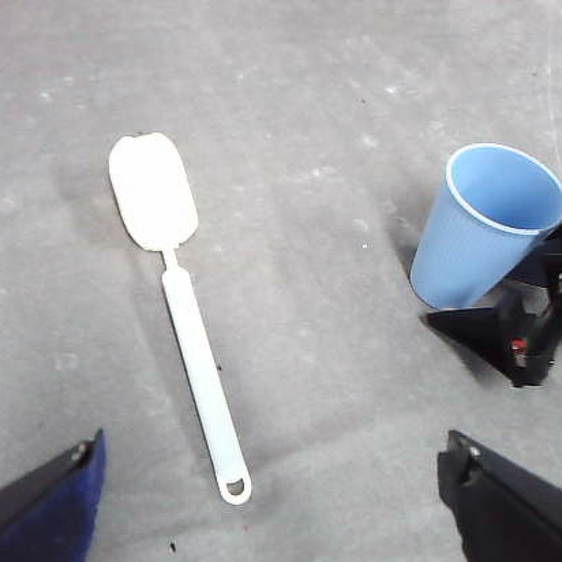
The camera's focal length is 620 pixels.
Quick one: lateral offset from the jaws to the cup at [482, 227] (mm)? Answer: Right 131 millimeters.
Is the brush at [180, 307] less than 400 millimeters away from the gripper tips or not? (Y/N) Answer: Y.
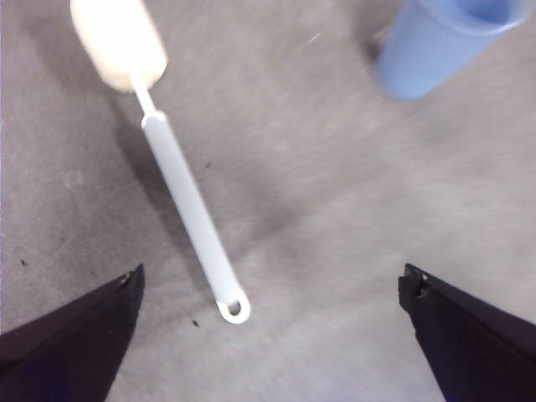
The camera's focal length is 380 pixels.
Quick one: lateral offset from the jaws to the grey handle at [188, 210] (mm)? Answer: Left 57 millimeters.
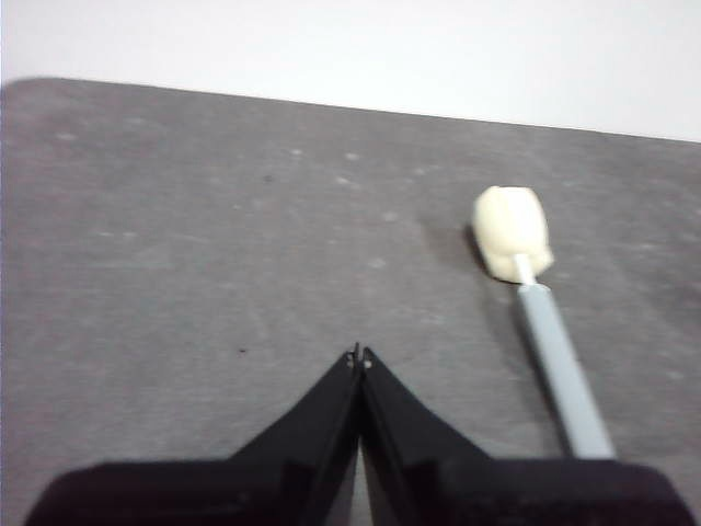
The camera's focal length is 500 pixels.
Quick one: lateral offset from the jaws to the cup brush at [548, 329] (mm)? Answer: Right 122 millimeters.
